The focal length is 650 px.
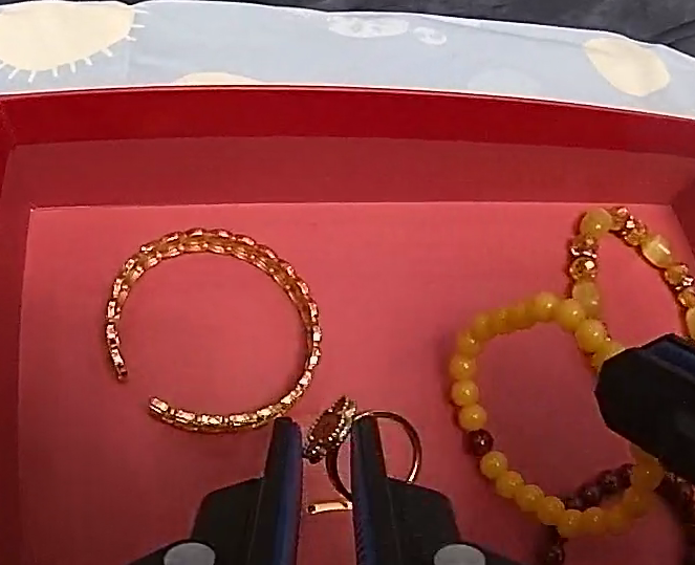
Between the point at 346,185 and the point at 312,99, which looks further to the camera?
the point at 346,185

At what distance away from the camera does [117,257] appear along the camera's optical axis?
17.5cm

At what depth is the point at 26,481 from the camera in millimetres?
142

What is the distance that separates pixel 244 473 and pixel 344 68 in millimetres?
149

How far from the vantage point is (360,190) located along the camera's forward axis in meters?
0.20

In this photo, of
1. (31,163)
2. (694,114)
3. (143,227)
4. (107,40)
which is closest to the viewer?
(31,163)

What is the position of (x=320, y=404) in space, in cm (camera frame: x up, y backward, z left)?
(-3.2, -17.0, 0.7)

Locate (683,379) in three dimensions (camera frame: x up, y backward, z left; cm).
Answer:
(-1.9, -11.4, -6.6)

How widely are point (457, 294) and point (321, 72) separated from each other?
0.10 meters

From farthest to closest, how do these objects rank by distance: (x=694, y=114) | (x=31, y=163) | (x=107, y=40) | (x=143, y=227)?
(x=694, y=114) > (x=107, y=40) > (x=143, y=227) > (x=31, y=163)

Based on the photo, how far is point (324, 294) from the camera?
0.18 m

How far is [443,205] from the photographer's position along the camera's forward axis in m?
0.21

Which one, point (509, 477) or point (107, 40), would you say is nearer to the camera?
point (509, 477)

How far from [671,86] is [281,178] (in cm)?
21.1

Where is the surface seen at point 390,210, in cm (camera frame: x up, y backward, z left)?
(2.3, -20.3, -1.4)

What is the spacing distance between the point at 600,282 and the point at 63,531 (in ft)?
0.59

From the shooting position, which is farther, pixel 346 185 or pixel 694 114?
pixel 694 114

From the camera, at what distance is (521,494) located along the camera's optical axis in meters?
0.16

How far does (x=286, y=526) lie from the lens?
0.294 feet

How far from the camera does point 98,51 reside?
211mm

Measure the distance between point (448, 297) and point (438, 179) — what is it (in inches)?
1.45

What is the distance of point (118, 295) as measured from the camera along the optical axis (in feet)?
0.54

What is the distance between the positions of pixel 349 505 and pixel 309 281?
0.212 feet
